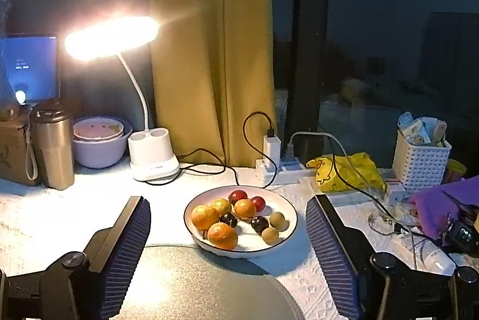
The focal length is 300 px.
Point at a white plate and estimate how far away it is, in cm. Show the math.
Location: (250, 241)
Opposite edges: (184, 221), (297, 221)
Size in the image = 297 - 184 = 113 px
Real size ≈ 17.9 cm
Depth = focal length · real size / size in the image = 300 · 17.9 / 113 = 47.5 cm
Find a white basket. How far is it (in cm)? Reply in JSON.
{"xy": [418, 165], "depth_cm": 49.4}
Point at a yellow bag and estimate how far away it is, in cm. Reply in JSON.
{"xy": [329, 181], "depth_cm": 52.0}
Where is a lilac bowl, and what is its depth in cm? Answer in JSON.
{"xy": [94, 154], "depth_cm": 58.9}
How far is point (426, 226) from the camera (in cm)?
39.0
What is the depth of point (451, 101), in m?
0.70
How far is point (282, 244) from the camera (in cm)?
39.5
